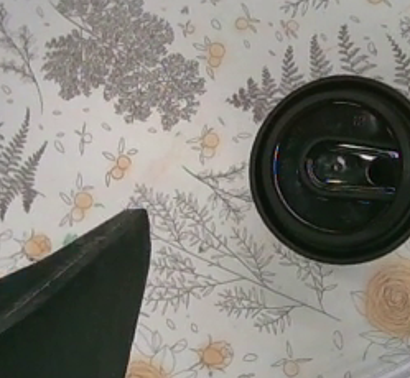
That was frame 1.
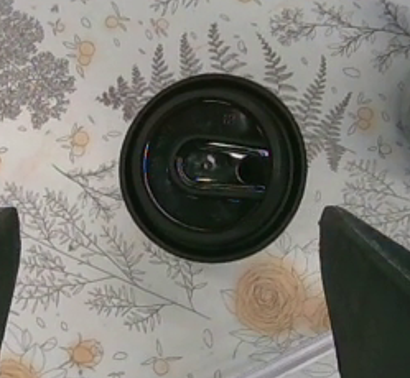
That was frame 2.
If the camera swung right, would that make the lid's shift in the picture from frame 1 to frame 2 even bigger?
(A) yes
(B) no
A

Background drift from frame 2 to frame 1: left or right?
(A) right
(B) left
A

